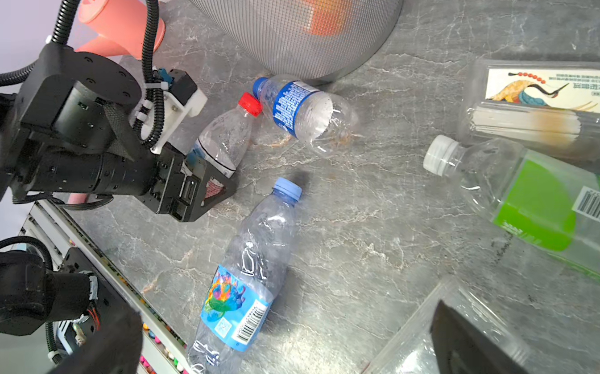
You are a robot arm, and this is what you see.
Tell me how far into the scene the red-capped bottle @ <225, 137> sits, measured from the camera.
=> Roughly 37.6 cm.
Give the depth of point <474, 351> relative to the camera.
=> Roughly 7.9 cm.
From where the camera is, is point <402, 255> the more distant one compared to point <550, 76>? Answer yes or no.
=> Yes.
closer one? point <62, 234> / point <401, 68>
=> Point <401, 68>.
How big is the depth gap between point <231, 217> and point <403, 295>?
=> Roughly 10.7 cm.
Please compute the straight-line distance between point <474, 351> and the red-capped bottle @ <225, 137>.
=> Roughly 34.2 cm.
What's the straight distance from point <403, 295> over to point <401, 68>?
=> Roughly 22.7 cm.
